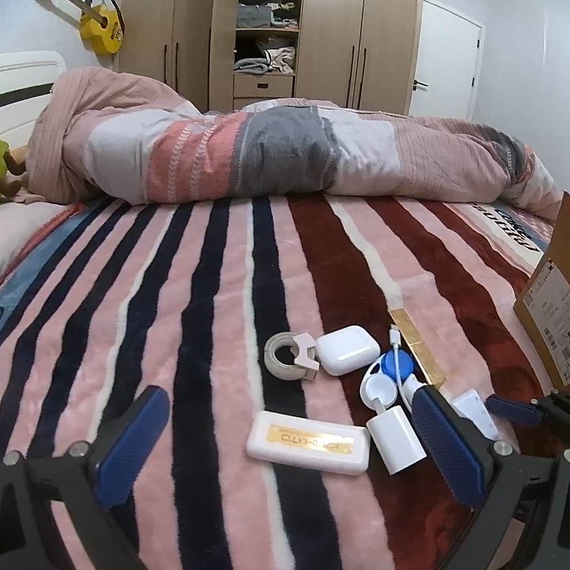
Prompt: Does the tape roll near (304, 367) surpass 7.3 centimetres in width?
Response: no

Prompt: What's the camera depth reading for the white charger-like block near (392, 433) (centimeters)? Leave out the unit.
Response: 16.8

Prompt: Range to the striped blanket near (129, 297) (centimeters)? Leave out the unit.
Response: 29.0

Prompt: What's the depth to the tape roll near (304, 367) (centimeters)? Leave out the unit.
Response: 22.5

